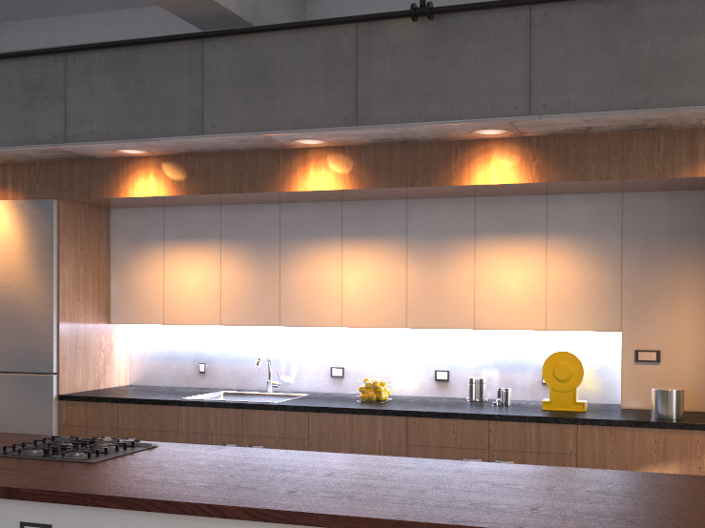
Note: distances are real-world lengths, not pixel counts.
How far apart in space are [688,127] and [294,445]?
3.11m

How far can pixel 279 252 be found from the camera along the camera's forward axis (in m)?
6.22

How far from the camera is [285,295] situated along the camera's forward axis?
619 cm

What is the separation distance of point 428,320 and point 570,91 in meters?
1.96

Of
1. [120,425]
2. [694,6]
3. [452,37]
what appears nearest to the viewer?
[694,6]

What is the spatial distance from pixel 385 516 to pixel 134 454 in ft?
5.80

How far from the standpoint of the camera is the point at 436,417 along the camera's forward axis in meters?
5.14

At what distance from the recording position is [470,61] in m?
4.67

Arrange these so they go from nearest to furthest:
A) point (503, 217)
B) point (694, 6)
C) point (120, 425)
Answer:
point (694, 6) < point (503, 217) < point (120, 425)

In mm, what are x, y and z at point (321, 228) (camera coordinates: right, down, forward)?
(-220, -252, 6104)

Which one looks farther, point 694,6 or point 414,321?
point 414,321

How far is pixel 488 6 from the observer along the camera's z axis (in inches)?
179

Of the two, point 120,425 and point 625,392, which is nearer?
point 625,392

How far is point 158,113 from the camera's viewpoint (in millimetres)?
5413

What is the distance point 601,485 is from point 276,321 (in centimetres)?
328

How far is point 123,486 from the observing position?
11.5ft

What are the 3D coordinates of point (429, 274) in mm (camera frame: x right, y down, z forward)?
(530, 69, 5780)

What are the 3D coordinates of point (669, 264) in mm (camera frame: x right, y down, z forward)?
(1996, -1, 5180)

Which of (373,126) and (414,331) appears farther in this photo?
(414,331)

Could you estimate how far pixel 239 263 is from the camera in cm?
634

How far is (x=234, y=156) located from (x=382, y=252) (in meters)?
1.18

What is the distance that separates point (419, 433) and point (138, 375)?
273 centimetres

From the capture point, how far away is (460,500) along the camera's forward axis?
3.15 metres
